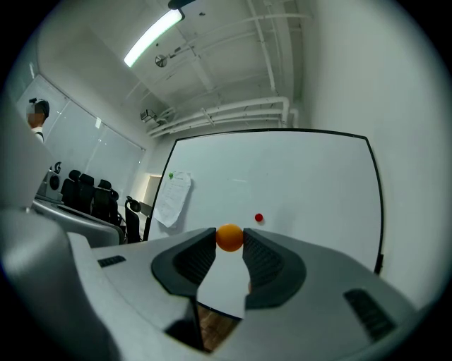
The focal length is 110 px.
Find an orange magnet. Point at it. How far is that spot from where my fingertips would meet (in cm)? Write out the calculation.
Where the fingertips would meet: at (221, 229), depth ≈ 10.7 cm
Orange magnet: at (230, 237), depth ≈ 9.2 cm
Forward = object depth − fingertip depth = 9.2 − 10.7 = -1.5 cm
Right of the fingertips ≈ 0.9 cm
Down from the fingertips ≈ 0.2 cm
Straight-line distance = √(forward² + right² + down²) = √((-1.5)² + 0.9² + 0.2²) = 1.8 cm
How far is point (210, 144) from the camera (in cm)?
58.5
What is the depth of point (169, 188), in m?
0.574
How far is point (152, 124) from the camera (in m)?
2.414
